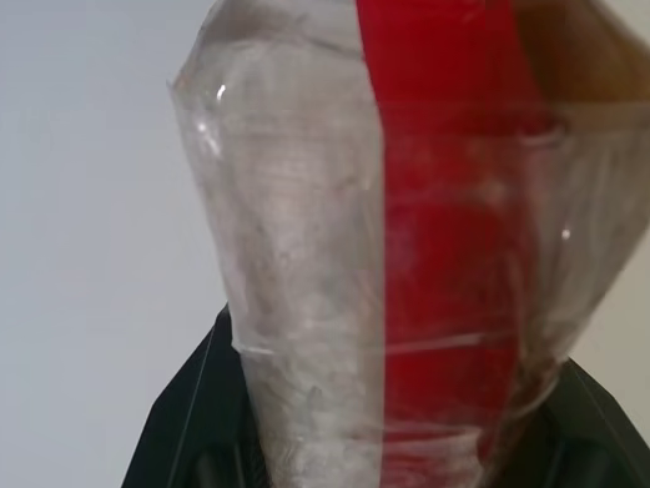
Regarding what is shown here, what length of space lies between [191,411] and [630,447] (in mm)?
59

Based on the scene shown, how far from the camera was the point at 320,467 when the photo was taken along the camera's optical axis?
0.223 ft

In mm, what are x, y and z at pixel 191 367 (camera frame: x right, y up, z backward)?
(-20, -18, -73)

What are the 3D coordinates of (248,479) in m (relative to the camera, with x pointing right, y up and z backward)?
(-0.010, -0.032, -0.065)

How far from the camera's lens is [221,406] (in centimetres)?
6.4

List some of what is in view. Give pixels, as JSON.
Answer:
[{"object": "bottle", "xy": [426, 263]}]

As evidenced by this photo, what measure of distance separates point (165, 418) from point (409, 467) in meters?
0.034

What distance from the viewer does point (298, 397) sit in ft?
0.216

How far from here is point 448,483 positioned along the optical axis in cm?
6.7

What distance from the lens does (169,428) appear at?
0.209 ft

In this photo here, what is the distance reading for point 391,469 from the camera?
6.6 centimetres

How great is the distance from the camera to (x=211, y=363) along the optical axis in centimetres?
7.1

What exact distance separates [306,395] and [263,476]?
15 millimetres

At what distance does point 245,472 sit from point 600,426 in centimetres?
4.8

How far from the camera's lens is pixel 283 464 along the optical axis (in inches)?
2.75
